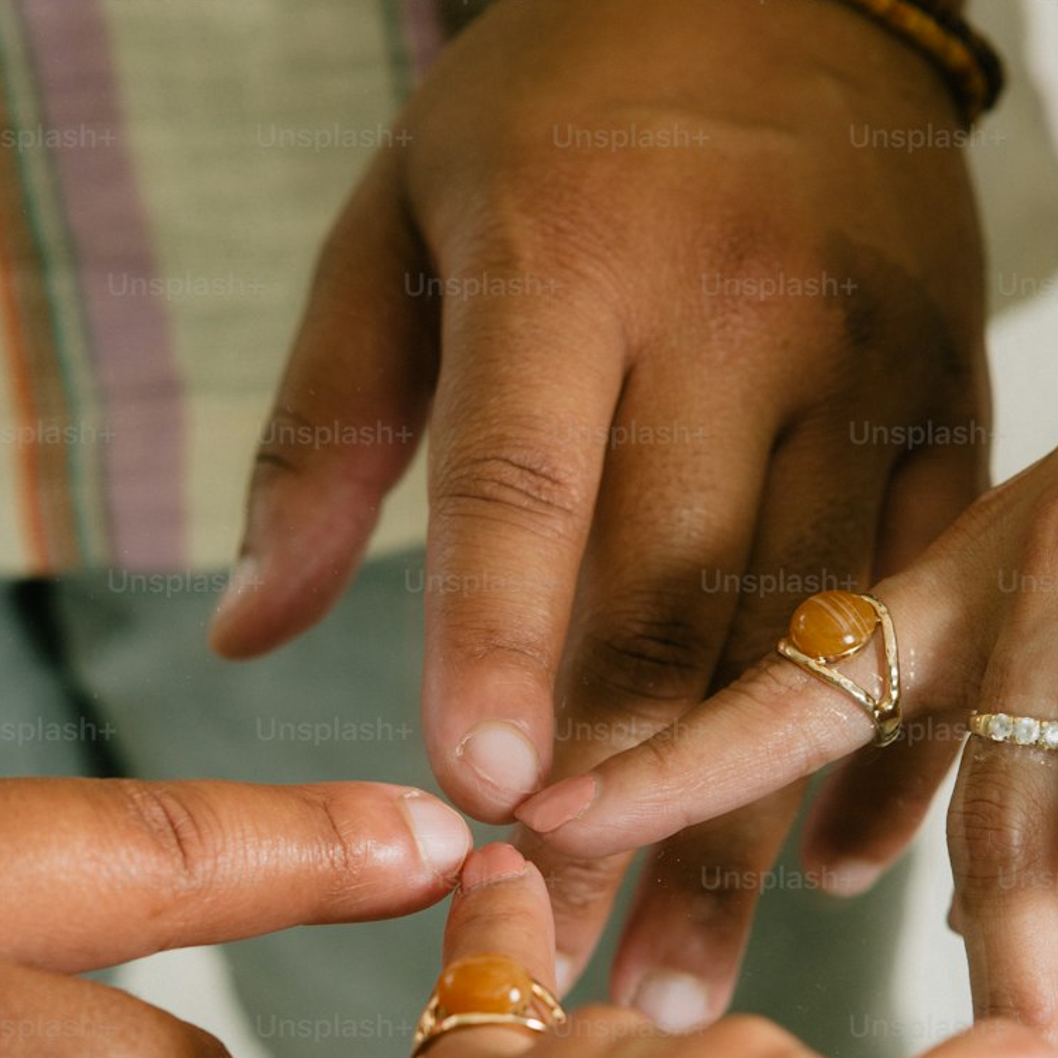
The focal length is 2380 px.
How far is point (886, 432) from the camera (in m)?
0.380
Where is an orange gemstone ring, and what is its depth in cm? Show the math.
Position in the image: (483, 1003)
Endpoints: (418, 1021), (550, 988)
Span in pixels = √((550 - 418)² + (1021 - 988)²) = 136 px
Real span ≈ 1.7 cm
Distance = focal length × real span / span in pixels = 2380 × 1.7 / 136 = 29.8 cm
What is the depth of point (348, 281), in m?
0.391
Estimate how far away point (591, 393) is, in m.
0.354
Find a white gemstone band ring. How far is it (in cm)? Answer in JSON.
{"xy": [1038, 732], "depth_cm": 32.7}
